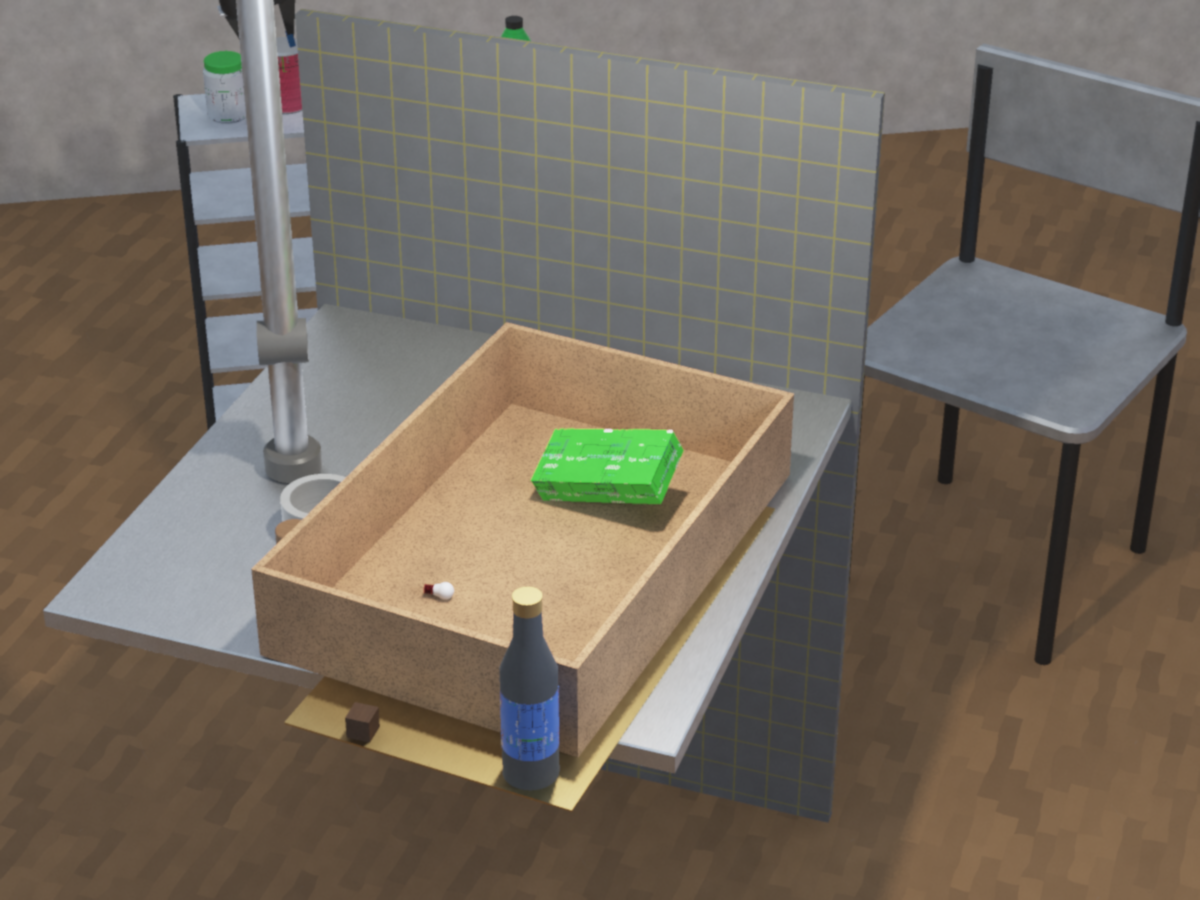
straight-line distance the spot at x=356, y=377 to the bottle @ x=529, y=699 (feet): 2.9
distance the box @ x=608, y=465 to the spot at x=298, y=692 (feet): 3.7
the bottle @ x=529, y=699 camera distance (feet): 7.7
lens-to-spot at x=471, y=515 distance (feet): 9.3
